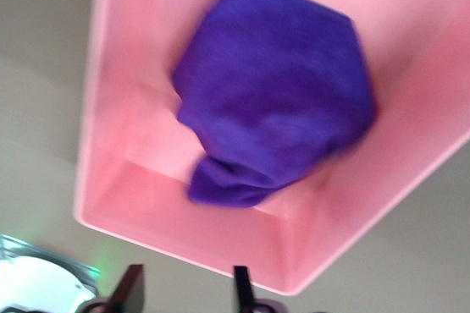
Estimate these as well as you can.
Is the cloth at x=271, y=80 within a radius of 15 inches around the gripper fingertips? (Y/N) -> Y
what's the side-to-side gap from the fingers to the pink bin at x=414, y=10
Answer in inches. A rough figure will do. Reply in plain English. -> Measured sideways from the fingers, the position of the pink bin at x=414, y=10 is 7 inches right.
Would the pink bin at x=414, y=10 remain out ahead of the end effector after it moves 7 inches forward? (Y/N) -> N
